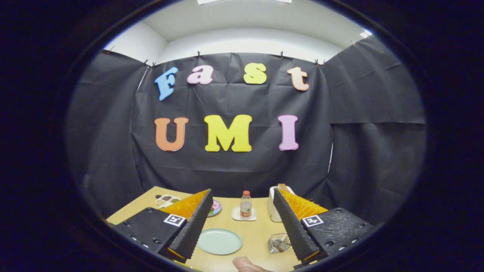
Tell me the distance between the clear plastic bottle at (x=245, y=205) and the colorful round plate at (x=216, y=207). 9.9 inches
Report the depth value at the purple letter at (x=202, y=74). 34.8 inches
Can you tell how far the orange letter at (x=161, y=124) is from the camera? 33.2 inches
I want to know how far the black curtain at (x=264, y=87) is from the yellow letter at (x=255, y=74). 7.0 inches
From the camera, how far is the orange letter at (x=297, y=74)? 35.5 inches
